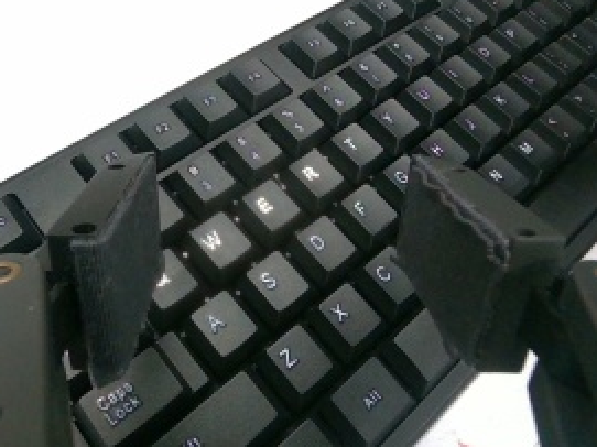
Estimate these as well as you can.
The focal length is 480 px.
- Find the distance between the spot at (479, 276) and the camera. Measure in inches.
- About 3.3 in.
- Check which of the spot at (243, 223) and the spot at (287, 406) is farther from the camera.
- The spot at (243, 223).
- Less than 8.5 in between the lens and the keyboard seen at (311, 223)? True or false?
- True.
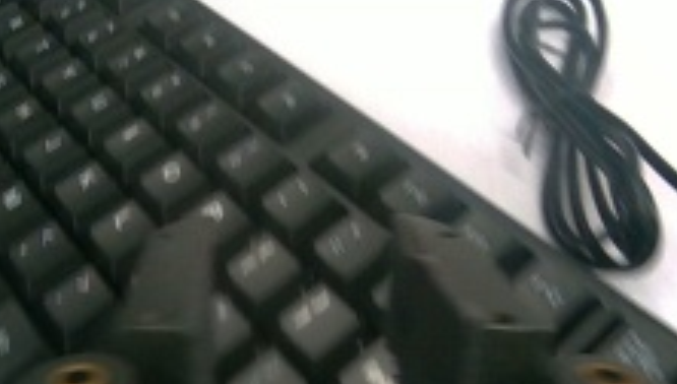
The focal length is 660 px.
- Find the distance between the keyboard seen at (102, 156) and the camera. Measure in inches.
- About 7.1 in.
- Check which of the spot at (611, 233) and the spot at (651, 135) is farther from the camera.
- The spot at (651, 135).
- Less than 2 in between the lens and the spot at (184, 239)? True or false?
- False.
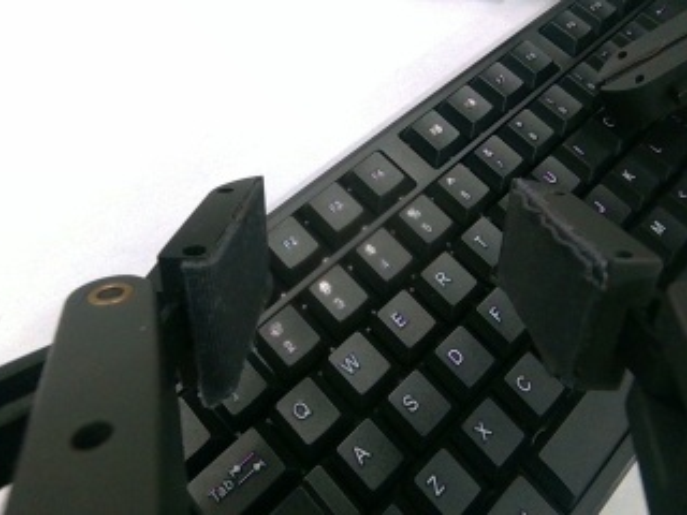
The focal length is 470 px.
- Find the distance between the keyboard seen at (458, 280) and the camera. Measure in inches.
- About 5.6 in.
- Check which of the spot at (262, 359) and the spot at (114, 155) is farther from the camera.
- The spot at (114, 155).
- Less than 9 in between the lens and the spot at (271, 419)? True or false?
- True.
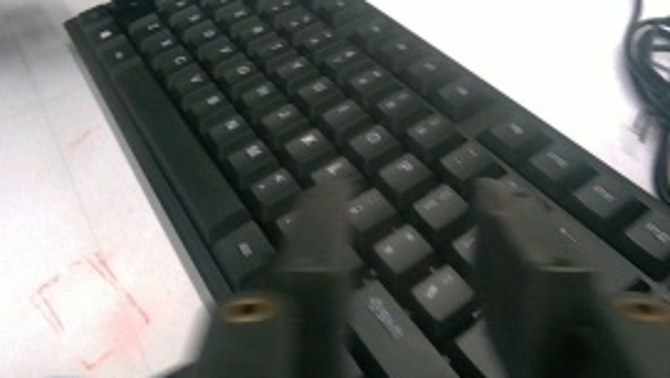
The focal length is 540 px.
- Find the distance between the keys seen at (337, 109) and the camera. Measure in inches.
- About 8.0 in.
- Check which of the spot at (550, 273) and the spot at (132, 18) is farther from the camera.
- The spot at (132, 18).
- Less than 1 in between the lens and the spot at (255, 359)? True or false?
- False.
